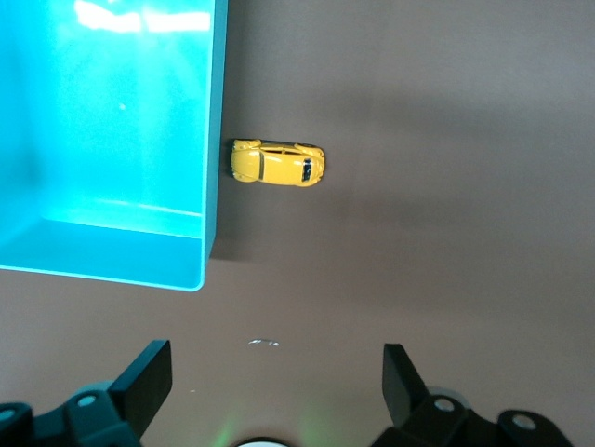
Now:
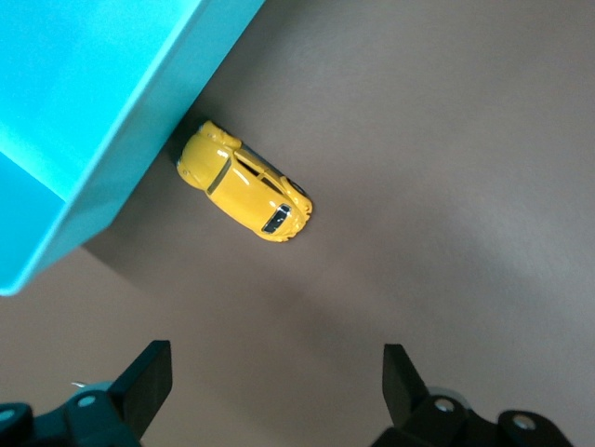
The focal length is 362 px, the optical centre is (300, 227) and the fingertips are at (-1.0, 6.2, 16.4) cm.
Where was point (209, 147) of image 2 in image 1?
[245, 154]
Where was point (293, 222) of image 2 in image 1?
[316, 166]
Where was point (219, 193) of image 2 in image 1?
[267, 175]
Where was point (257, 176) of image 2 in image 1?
[281, 153]
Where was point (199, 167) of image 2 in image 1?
[246, 168]
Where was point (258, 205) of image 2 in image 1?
[291, 168]
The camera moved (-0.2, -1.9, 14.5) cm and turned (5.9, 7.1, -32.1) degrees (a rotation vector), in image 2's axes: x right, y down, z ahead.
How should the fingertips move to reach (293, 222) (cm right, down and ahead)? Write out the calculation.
Same point in image 1: (316, 166)
Lens distortion: small
Without the rotation = (316, 166) rotated by (-5.9, -7.1, 32.1) degrees = (293, 207)
Shift in y = 207 - 222 = -15 px
Pixels from centre = 207 - 227 = -20 px
Depth = (focal length * move down - pixels from centre * move ahead) / shift = (362 * (-1.9) - (-20) * 14.5) / (-15) = (-687.8 - (-290)) / (-15) = -397.8 / (-15) = 26.5 cm
Right of the camera = (x - centre x) * depth / focal length = (293 - 300) * 26.5 / 362 = -0.5 cm
Down from the camera = (y - centre y) * depth / focal length = (222 - 227) * 26.5 / 362 = -0.4 cm
Offset = (right, down, depth) - fingertips = (-0.5, -0.4, 26.5) - (-1.0, 6.2, 16.4) = (0.5, -6.6, 10.1) cm
Would the fingertips close on that exact spot? no
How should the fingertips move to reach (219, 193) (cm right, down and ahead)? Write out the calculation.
Same point in image 1: (267, 175)
Lens distortion: small
Without the rotation = (267, 175) rotated by (-5.9, -7.1, 32.1) degrees = (247, 188)
Shift in x = 247 - 219 = 28 px
Pixels from centre = 247 - 300 = -53 px
Depth = (focal length * move right - pixels from centre * move ahead) / shift = (362 * (-0.2) - (-53) * 14.5) / 28 = (-72.4 - (-768.5)) / 28 = 696.1 / 28 = 24.9 cm
Right of the camera = (x - centre x) * depth / focal length = (219 - 300) * 24.9 / 362 = -5.6 cm
Down from the camera = (y - centre y) * depth / focal length = (193 - 227) * 24.9 / 362 = -2.3 cm
Offset = (right, down, depth) - fingertips = (-5.6, -2.3, 24.9) - (-1.0, 6.2, 16.4) = (-4.6, -8.5, 8.5) cm
Would the fingertips close on that exact spot? no
